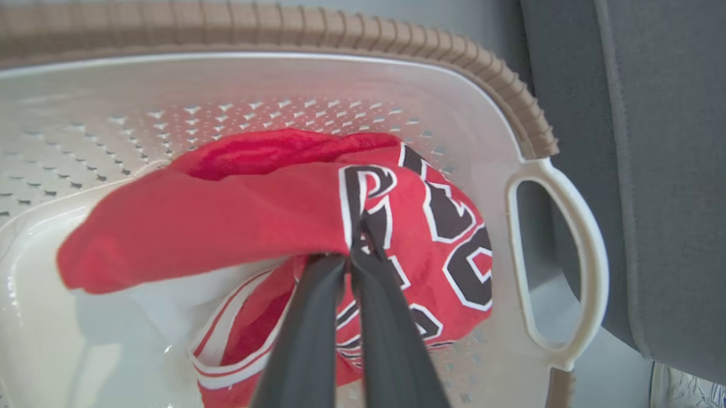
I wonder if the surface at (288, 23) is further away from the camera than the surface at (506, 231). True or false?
false
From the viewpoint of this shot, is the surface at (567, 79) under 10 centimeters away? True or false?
false
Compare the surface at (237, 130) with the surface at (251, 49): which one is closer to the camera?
the surface at (251, 49)
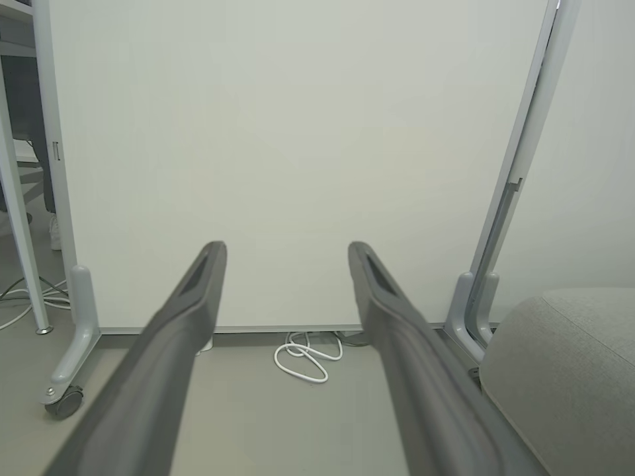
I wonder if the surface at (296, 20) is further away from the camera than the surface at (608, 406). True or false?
true
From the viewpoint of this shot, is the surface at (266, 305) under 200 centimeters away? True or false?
true
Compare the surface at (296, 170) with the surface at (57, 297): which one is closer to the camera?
the surface at (296, 170)
